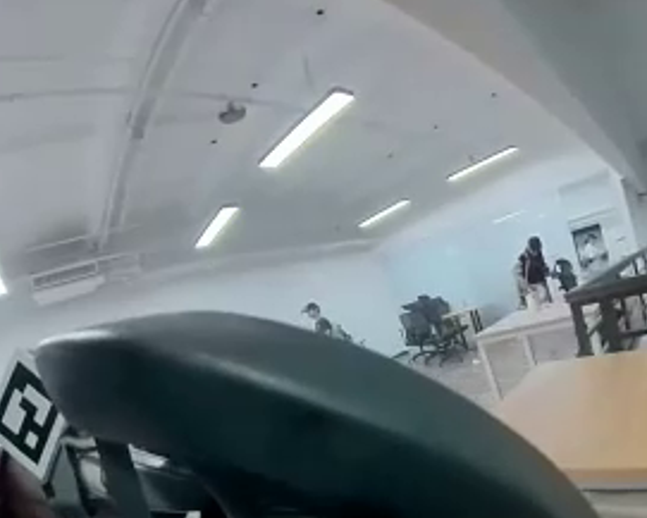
Q1. Which is nearest the camera out of the point at <621, 77> and the point at <514, 63>?
A1. point at <514, 63>

Q2. What's the depth to the point at <273, 192> in feet? Round it. Leave out the unit.
A2. 21

Q3. How far is the point at <323, 163> from me, looking through this camera in feet? Round it. Leave out the unit.
A3. 20

Q4. How far from the camera would you say the point at <428, 89> is in feet? Round it. Leave out the unit.
A4. 15

Q5. At what distance from the camera does the point at <313, 161> appear in feet? Round it. Leave out the unit.
A5. 19

